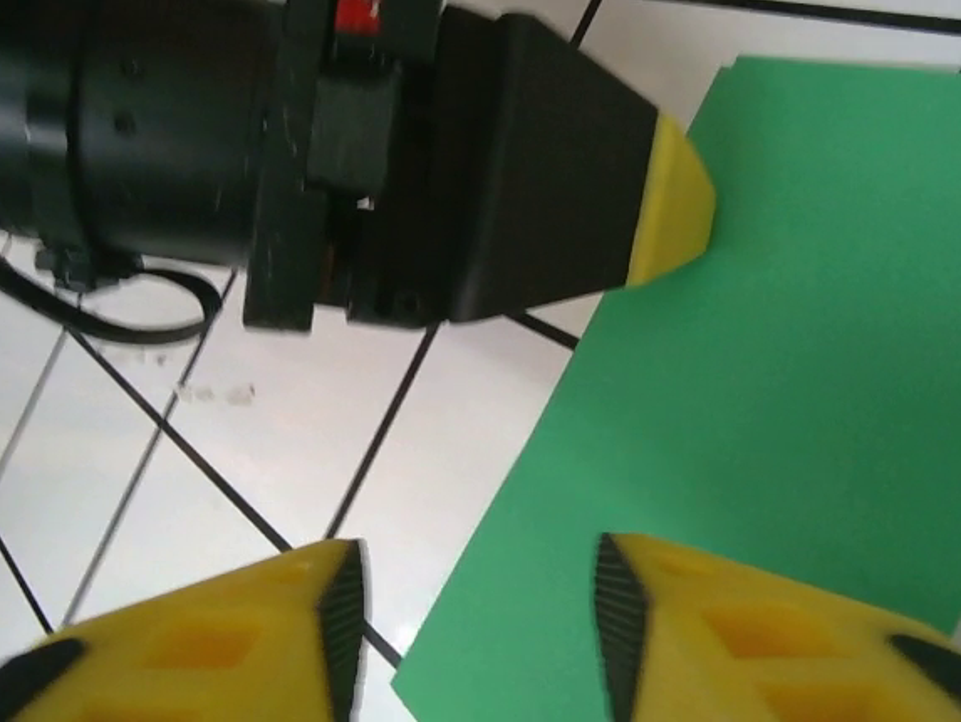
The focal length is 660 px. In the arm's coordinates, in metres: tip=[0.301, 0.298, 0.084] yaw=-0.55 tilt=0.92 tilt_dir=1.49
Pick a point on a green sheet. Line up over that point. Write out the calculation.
Green sheet: pixel (787, 407)
Spot straight below the gripper: (647, 561)
Offset right in the image ≈ 0.035 m
Offset up in the image ≈ 0.032 m
Image right, in the arm's axes = (cos(yaw), sin(yaw)) = (cos(-0.55), sin(-0.55)) = (0.853, -0.523)
Image up, in the arm's axes = (-sin(yaw), cos(yaw)) = (0.523, 0.853)
Move = offset right × image right + offset up × image up = 0.035 × (0.853, -0.523) + 0.032 × (0.523, 0.853) = (0.047, 0.009) m
Goal = tip + move = (0.301, 0.298) + (0.047, 0.009) = (0.348, 0.307) m
Distance to move = √(0.047² + 0.009²) = 0.048 m
Lined up already (within 0.02 m)? 0.048 ≥ 0.02, so no
